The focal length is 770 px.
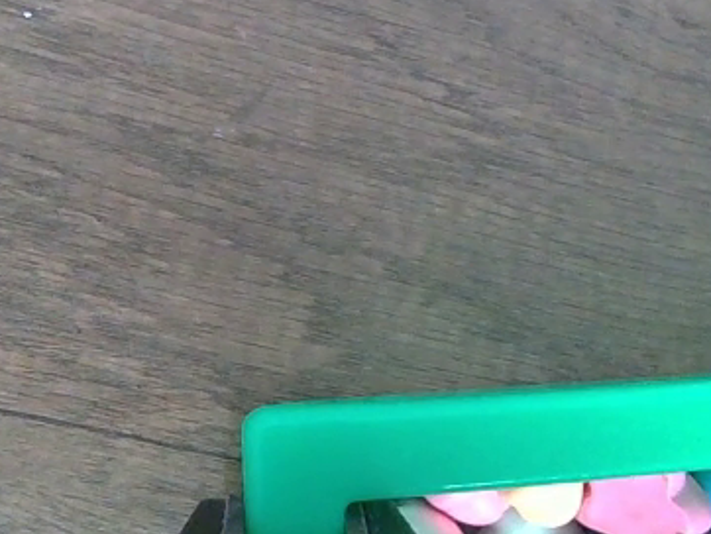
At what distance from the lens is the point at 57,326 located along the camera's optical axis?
151 mm

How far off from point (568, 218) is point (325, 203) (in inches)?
2.16

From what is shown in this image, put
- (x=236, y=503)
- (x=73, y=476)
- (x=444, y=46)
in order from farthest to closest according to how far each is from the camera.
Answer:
(x=444, y=46) → (x=73, y=476) → (x=236, y=503)

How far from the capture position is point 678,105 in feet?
0.598

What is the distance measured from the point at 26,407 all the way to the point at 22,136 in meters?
0.055

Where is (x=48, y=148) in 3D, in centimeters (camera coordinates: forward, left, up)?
(15.2, 6.3, 2.4)

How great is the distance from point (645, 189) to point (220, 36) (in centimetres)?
10.1

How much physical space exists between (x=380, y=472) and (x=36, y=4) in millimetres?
123

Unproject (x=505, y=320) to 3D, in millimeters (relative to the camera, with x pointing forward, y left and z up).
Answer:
(171, -32, -12)

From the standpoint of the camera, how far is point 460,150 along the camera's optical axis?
17.1cm

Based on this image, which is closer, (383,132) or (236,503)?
(236,503)

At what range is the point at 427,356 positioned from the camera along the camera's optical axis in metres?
0.167

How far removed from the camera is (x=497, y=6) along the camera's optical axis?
17.4cm

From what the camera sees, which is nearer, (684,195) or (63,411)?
(63,411)

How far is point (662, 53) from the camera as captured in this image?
0.182 meters

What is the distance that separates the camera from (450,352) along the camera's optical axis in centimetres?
16.8

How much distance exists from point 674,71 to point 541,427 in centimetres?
12.4

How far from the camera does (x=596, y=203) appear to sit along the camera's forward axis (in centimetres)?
17.7

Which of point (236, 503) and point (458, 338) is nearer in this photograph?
point (236, 503)

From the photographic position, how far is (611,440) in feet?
0.301

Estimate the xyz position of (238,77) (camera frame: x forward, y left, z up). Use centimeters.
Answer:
(16.1, 2.5, 4.0)

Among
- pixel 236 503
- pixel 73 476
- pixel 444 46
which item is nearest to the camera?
pixel 236 503
